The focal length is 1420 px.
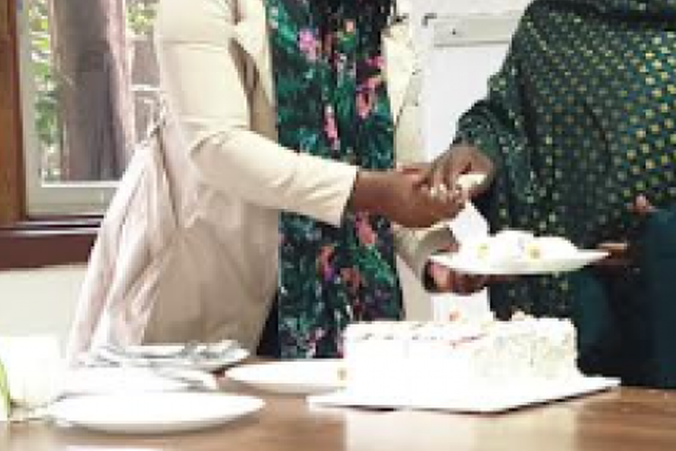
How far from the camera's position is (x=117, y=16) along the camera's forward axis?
10.3ft

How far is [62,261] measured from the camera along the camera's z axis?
9.58ft

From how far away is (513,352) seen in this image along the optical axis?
137cm

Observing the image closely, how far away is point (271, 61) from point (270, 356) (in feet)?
1.21

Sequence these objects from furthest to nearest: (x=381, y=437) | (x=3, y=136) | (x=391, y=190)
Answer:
1. (x=3, y=136)
2. (x=391, y=190)
3. (x=381, y=437)

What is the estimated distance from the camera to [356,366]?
1406 mm

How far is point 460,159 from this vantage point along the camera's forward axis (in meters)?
1.78

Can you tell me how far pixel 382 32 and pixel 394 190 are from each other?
0.28 m

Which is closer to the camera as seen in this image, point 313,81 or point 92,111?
point 313,81

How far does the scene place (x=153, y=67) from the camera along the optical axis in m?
3.22

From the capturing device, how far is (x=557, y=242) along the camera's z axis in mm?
1491

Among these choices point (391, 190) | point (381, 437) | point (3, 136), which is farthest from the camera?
point (3, 136)

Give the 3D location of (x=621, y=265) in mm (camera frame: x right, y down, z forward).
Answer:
(337, 48, 1683)

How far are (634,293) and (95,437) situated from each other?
0.71m

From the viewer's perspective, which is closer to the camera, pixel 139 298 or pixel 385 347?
pixel 385 347

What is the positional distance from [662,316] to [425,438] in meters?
0.53

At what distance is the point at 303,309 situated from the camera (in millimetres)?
1703

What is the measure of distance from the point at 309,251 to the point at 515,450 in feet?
2.06

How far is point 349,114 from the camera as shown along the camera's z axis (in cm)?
179

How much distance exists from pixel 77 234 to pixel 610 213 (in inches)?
58.8

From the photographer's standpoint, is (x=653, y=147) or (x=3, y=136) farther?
(x=3, y=136)

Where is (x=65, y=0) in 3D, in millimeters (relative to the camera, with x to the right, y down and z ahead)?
(-581, -480, 3049)

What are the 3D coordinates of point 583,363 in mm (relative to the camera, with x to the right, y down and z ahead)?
(295, 167, 1711)
